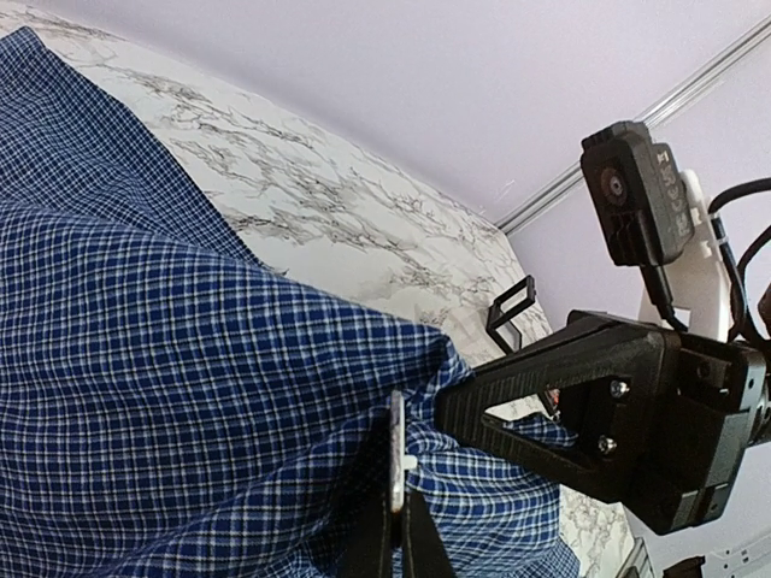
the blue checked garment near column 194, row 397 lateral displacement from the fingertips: left 7.6 cm
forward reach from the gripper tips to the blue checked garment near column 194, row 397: 4.7 cm
